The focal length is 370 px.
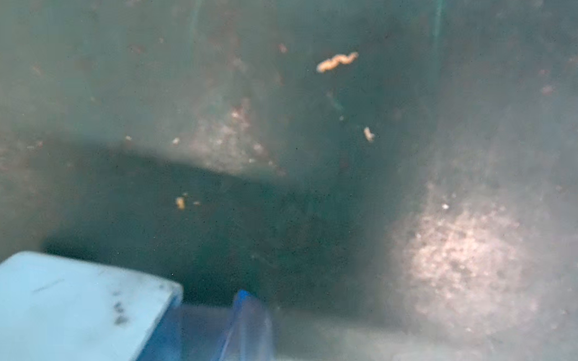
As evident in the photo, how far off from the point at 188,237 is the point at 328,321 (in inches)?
1.72

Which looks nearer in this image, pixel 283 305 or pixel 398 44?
pixel 398 44

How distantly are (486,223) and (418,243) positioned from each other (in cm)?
1.5

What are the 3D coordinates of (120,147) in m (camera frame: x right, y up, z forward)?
(-0.042, 0.008, 0.090)

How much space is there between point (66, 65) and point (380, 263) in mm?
88

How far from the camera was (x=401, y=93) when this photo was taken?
83 millimetres

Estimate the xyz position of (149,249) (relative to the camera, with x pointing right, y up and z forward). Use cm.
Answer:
(-3.9, -1.8, 9.8)

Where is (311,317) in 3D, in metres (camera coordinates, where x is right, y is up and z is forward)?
(0.006, -0.036, 0.102)

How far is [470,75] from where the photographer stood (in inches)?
3.20

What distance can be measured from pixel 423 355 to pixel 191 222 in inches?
2.80

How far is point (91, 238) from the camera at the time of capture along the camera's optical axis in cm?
9.9

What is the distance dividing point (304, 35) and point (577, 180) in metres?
0.064

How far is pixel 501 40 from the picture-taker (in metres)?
0.079

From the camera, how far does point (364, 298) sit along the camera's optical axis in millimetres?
99

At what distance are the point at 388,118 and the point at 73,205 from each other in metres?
0.083

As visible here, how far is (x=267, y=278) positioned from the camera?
0.324 ft

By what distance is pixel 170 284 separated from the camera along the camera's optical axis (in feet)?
0.299

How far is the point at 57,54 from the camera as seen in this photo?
0.084m

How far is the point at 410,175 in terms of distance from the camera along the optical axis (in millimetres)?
88

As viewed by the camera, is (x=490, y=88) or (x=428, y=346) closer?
(x=490, y=88)
